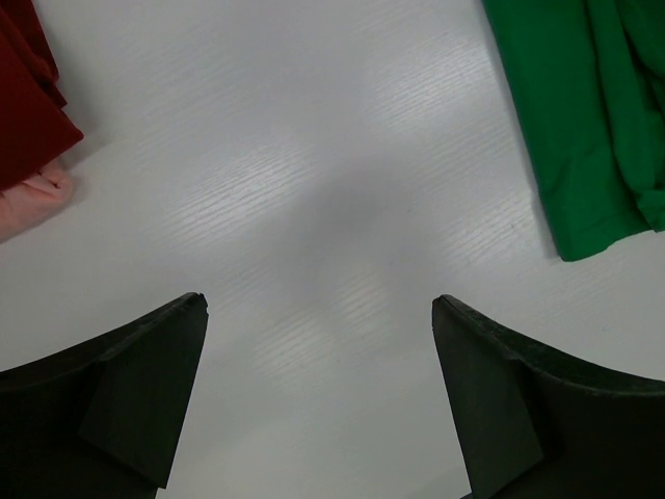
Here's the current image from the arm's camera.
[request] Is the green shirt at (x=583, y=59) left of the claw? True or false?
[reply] false
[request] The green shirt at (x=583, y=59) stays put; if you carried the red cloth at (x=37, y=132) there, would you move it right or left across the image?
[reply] right
